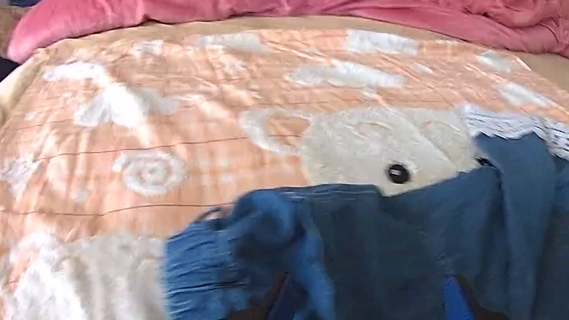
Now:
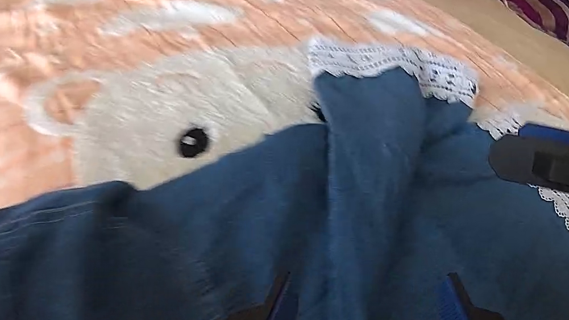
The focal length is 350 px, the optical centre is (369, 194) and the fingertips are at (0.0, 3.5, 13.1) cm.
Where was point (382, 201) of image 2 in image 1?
[535, 222]
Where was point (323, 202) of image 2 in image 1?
[501, 216]
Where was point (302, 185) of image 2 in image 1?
[489, 204]
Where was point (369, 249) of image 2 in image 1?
[531, 252]
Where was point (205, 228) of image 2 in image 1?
[439, 223]
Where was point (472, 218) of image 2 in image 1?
out of view
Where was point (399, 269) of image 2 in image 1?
[548, 266]
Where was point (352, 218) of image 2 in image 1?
[522, 227]
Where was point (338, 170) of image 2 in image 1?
[509, 197]
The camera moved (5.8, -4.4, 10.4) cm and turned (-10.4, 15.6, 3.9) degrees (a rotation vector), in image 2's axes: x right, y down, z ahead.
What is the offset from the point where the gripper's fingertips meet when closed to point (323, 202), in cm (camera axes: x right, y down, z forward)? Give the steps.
Match in image 1: (501, 216)
Lens distortion: too large to triangulate
Depth by eye ≈ 20.0 cm
Right of the camera = (x − centre x) × depth ÷ focal length = (323 − 369) × 20.0 ÷ 350 = -2.6 cm
Down from the camera = (y − centre y) × depth ÷ focal length = (202 − 194) × 20.0 ÷ 350 = 0.5 cm
Offset = (right, down, depth) − fingertips = (-2.6, 0.5, 20.0) − (0.0, 3.5, 13.1) = (-2.6, -3.0, 6.9) cm
Would closing now pinch that exact spot? no
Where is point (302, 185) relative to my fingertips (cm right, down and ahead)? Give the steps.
Match in image 1: (489, 204)
Lens distortion: too large to triangulate
Depth by eye ≈ 19.4 cm
Right of the camera = (x − centre x) × depth ÷ focal length = (302 − 369) × 19.4 ÷ 350 = -3.7 cm
Down from the camera = (y − centre y) × depth ÷ focal length = (185 − 194) × 19.4 ÷ 350 = -0.5 cm
Offset = (right, down, depth) − fingertips = (-3.7, -0.5, 19.4) − (0.0, 3.5, 13.1) = (-3.7, -4.0, 6.3) cm
Would closing now pinch that exact spot? no
